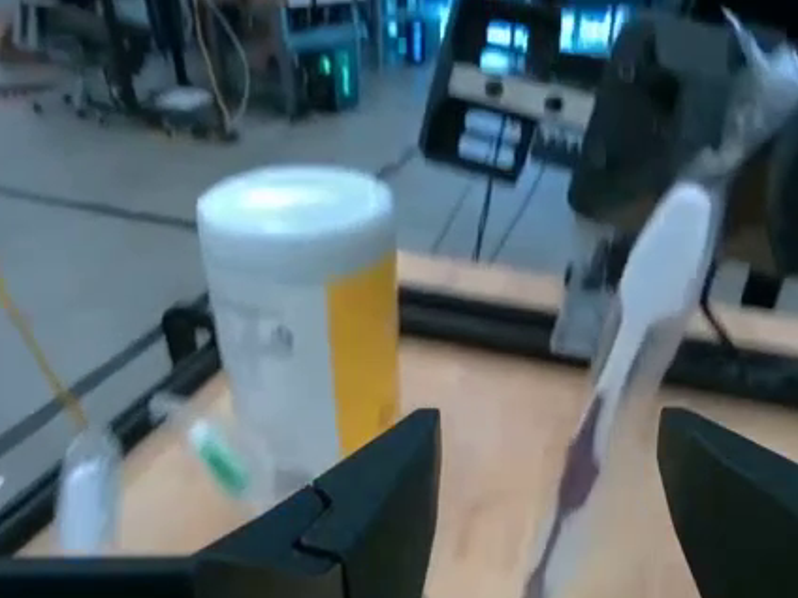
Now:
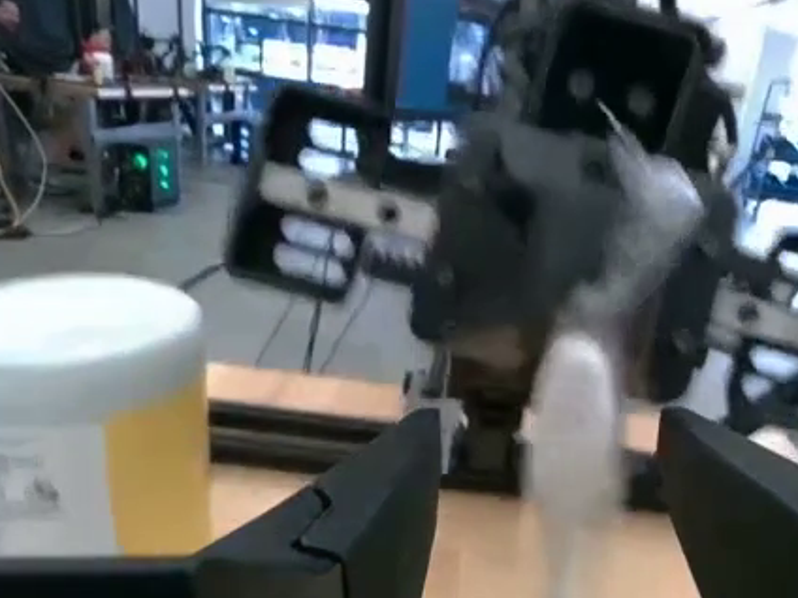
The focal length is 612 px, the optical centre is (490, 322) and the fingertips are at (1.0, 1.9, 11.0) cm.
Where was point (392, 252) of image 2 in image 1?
[555, 138]
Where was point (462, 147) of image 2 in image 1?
[620, 41]
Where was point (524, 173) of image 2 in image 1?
[674, 63]
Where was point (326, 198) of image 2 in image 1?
[501, 91]
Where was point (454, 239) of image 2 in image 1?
[607, 124]
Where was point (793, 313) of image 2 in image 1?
out of view
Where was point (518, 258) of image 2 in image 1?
[663, 139]
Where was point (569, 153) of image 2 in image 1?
[720, 41]
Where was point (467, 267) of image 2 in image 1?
[617, 149]
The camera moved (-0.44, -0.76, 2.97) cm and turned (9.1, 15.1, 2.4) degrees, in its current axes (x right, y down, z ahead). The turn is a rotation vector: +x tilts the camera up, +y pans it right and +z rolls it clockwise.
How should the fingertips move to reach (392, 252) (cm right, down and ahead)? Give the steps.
In image 1: (555, 138)
Lens distortion: small, but the parallax is too slight for a reliable depth
Depth ~ 17.4 cm
Right of the camera = (x - centre x) * depth / focal length = (392 - 490) * 17.4 / 612 = -2.8 cm
Down from the camera = (y - centre y) * depth / focal length = (252 - 322) * 17.4 / 612 = -2.0 cm
From the fingertips = (right, down, depth) - fingertips = (-2.8, -2.0, 17.4) - (1.0, 1.9, 11.0) = (-3.8, -3.9, 6.4) cm
Between the fingers? no
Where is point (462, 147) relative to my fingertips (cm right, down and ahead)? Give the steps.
In image 1: (620, 41)
Lens distortion: small, but the parallax is too slight for a reliable depth
Depth ~ 15.4 cm
Right of the camera = (x - centre x) * depth / focal length = (462 - 490) * 15.4 / 612 = -0.7 cm
Down from the camera = (y - centre y) * depth / focal length = (147 - 322) * 15.4 / 612 = -4.4 cm
From the fingertips = (right, down, depth) - fingertips = (-0.7, -4.4, 15.4) - (1.0, 1.9, 11.0) = (-1.7, -6.3, 4.4) cm
Between the fingers? no
